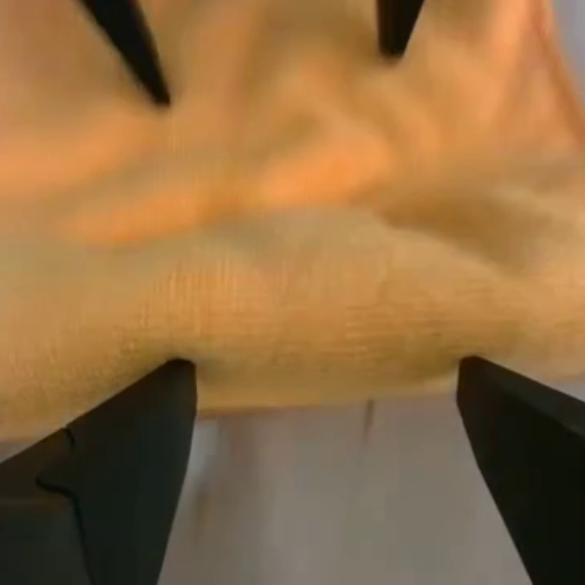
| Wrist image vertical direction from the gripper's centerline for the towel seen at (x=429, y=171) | up |
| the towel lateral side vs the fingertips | right |
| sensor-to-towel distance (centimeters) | 16 |
